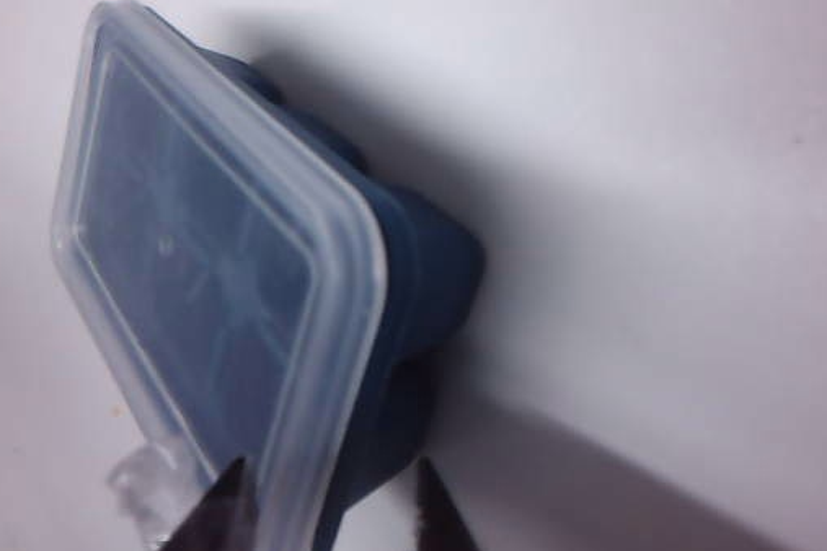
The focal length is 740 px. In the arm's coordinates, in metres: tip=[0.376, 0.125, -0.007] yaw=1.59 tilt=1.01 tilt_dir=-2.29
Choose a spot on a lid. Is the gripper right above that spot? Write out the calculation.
Lid: pixel (196, 263)
Where the gripper would land: (532, 420)
Offset right in the image ≈ -0.052 m
Offset up in the image ≈ 0.024 m
Image right, in the arm's axes = (cos(yaw), sin(yaw)) = (cos(1.59), sin(1.59)) = (-0.019, 1.000)
Image up, in the arm's axes = (-sin(yaw), cos(yaw)) = (-1.000, -0.019)
Move = offset right · image right + offset up · image up = -0.052 · (-0.019, 1.000) + 0.024 · (-1.000, -0.019) = (-0.023, -0.052) m
New position = tip + move = (0.376, 0.125) + (-0.023, -0.052) = (0.353, 0.073) m
Distance to move = √((-0.023)² + (-0.052)²) = 0.057 m
Lined up (within 0.02 m)? 0.057 ≥ 0.02, so no
